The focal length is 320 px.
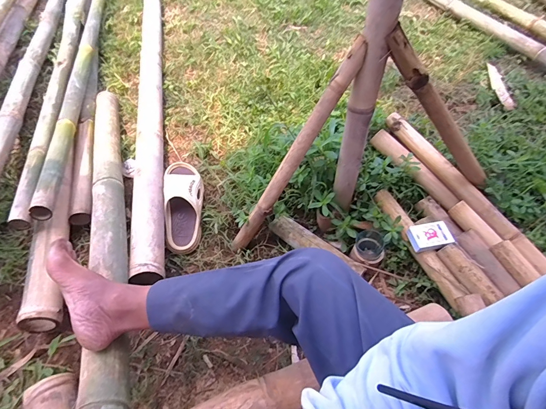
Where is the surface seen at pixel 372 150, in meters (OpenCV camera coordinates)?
(0.304, -0.166, 0.980)

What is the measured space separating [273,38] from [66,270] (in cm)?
124.0

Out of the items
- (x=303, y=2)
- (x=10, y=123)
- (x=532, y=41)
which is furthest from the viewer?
(x=303, y=2)

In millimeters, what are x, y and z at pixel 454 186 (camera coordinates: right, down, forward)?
(496, -50, 873)

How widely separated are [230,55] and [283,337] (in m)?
1.162

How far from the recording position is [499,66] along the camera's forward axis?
122.9cm

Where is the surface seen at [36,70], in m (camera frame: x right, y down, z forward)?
(-0.886, -0.505, 1.200)

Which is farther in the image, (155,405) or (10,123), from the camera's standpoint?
(10,123)

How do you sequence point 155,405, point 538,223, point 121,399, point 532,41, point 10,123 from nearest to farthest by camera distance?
point 121,399 < point 155,405 < point 538,223 < point 10,123 < point 532,41

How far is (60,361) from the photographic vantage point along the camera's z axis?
0.738m

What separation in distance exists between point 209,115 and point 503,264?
3.109 feet

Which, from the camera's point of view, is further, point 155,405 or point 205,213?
point 205,213

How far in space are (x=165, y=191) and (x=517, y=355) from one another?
81.7 cm

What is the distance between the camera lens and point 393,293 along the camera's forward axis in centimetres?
81.4

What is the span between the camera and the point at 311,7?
1.530 m

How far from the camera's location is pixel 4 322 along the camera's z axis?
30.53 inches

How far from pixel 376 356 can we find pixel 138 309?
39.0cm

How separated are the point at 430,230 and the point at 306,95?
630 mm

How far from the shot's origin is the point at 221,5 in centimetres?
158.9

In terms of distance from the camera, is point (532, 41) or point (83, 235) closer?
point (83, 235)

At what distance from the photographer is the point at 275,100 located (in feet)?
3.686

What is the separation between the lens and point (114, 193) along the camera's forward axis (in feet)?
2.759

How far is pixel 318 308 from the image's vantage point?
487 millimetres
